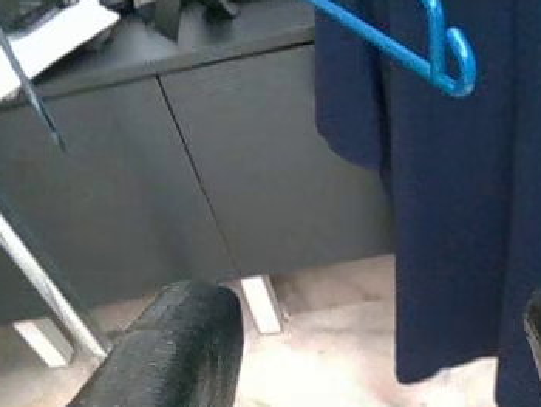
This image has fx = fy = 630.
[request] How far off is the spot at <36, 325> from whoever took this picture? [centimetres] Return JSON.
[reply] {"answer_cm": 107.2}
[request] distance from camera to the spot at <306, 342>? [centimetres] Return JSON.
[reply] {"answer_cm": 104.0}
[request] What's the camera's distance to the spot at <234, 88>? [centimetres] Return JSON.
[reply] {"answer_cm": 70.5}
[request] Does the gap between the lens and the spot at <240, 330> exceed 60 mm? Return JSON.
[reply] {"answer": true}
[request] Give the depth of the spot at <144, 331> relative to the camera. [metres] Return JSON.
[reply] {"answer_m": 0.079}
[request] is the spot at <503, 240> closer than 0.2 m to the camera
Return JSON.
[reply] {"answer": false}
